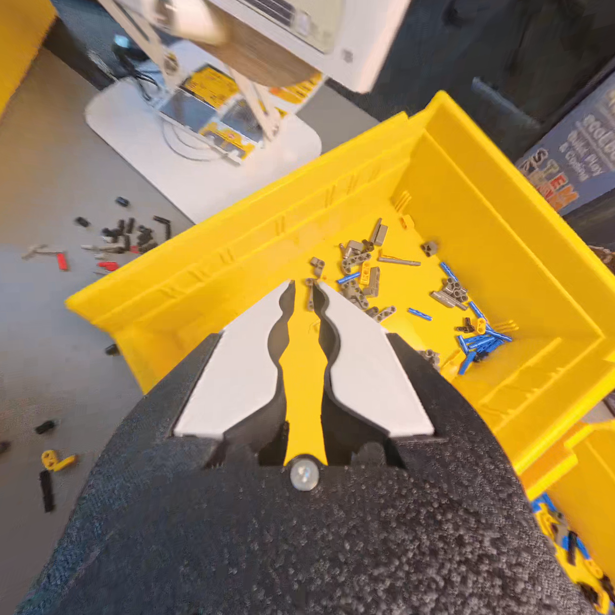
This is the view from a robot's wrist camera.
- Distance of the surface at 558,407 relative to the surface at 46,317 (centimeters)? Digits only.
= 40.0
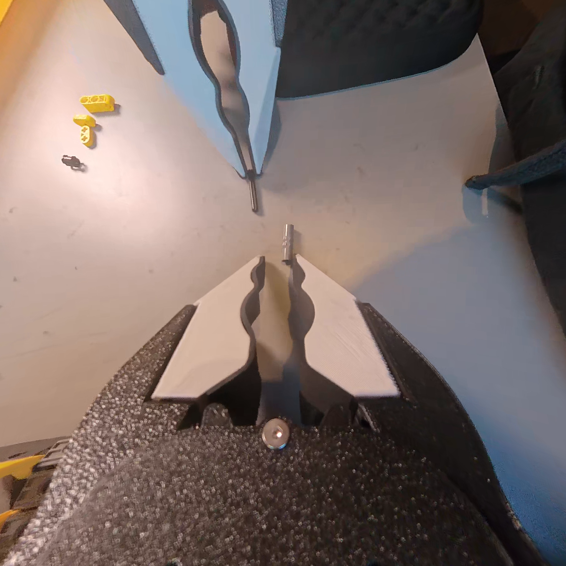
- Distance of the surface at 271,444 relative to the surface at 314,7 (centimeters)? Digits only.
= 26.1
